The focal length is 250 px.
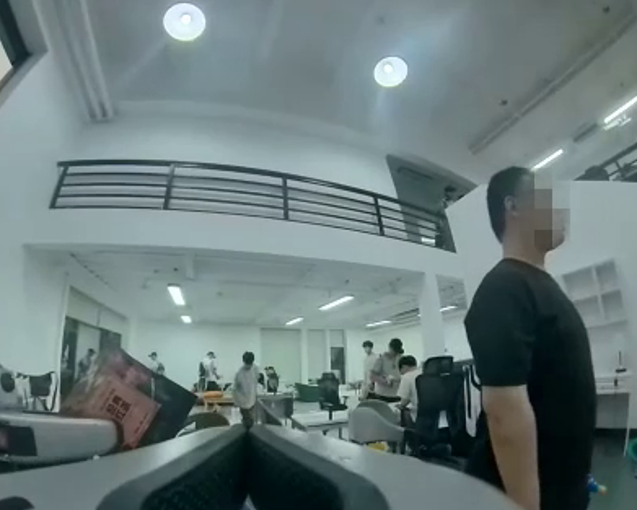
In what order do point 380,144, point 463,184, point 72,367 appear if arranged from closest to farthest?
point 72,367 → point 380,144 → point 463,184

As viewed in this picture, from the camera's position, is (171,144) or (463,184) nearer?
(171,144)

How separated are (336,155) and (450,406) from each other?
4.59 meters

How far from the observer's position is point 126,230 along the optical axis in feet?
7.83

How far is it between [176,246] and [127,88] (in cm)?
341.9

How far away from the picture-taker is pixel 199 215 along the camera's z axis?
2.85 meters

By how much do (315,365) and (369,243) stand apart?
16.900 feet

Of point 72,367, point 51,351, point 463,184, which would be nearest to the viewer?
point 51,351

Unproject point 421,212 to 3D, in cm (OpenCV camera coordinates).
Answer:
(234.9, -98.9, 584.3)

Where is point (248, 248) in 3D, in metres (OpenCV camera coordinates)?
(-0.838, -0.094, 2.942)

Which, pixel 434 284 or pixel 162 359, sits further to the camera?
pixel 162 359

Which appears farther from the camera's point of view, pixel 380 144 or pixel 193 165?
pixel 380 144

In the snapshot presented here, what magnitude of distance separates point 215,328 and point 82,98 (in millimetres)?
6532

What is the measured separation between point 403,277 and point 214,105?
199.72 inches

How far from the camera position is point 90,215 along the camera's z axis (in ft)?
7.44

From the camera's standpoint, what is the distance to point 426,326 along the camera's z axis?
13.136 ft

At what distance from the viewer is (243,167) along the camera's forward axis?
3.72 m

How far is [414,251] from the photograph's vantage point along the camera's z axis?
4330mm

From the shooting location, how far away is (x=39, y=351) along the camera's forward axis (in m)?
1.87

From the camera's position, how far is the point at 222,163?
3.81 metres

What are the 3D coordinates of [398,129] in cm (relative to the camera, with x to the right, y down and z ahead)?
(194.6, -293.1, 584.8)

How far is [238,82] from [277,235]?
3.12 m

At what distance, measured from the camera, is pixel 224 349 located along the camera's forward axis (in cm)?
653.9
